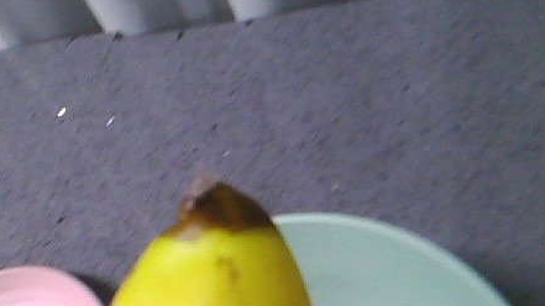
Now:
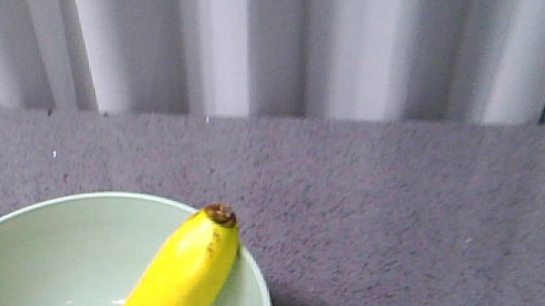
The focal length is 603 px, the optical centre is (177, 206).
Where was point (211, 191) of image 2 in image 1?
[410, 123]
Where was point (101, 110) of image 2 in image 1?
[242, 17]
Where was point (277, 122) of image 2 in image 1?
out of view
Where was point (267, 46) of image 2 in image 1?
out of view
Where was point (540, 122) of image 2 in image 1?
out of view
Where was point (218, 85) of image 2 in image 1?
out of view
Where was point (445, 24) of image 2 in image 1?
out of view
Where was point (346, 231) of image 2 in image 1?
out of view
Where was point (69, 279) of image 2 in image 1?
out of view
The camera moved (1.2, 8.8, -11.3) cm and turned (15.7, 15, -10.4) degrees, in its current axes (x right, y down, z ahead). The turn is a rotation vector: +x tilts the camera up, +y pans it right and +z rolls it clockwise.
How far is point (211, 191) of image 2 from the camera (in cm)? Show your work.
In image 1: (410, 123)
Lens distortion: small
With the camera's turn undone = (410, 123) rotated by (-15.7, -15, 10.4) degrees = (238, 317)
Shift in y = 317 - 191 = 126 px
Pixels from centre = 317 - 206 = 111 px
Depth = (focal length * move down - pixels from centre * move ahead) / shift = (603 * 8.8 - 111 * (-11.3)) / 126 = (5306.4 - (-1254.3)) / 126 = 6560.7 / 126 = 52.1 cm
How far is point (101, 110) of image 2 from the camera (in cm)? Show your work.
In image 1: (242, 17)
Lens distortion: small
With the camera's turn undone = (242, 17) rotated by (-15.7, -15, 10.4) degrees = (101, 188)
Shift in y = 188 - 110 = 78 px
Pixels from centre = 188 - 206 = -18 px
Depth = (focal length * move down - pixels from centre * move ahead) / shift = (603 * 8.8 - (-18) * (-11.3)) / 78 = (5306.4 - 203.4) / 78 = 5103 / 78 = 65.4 cm
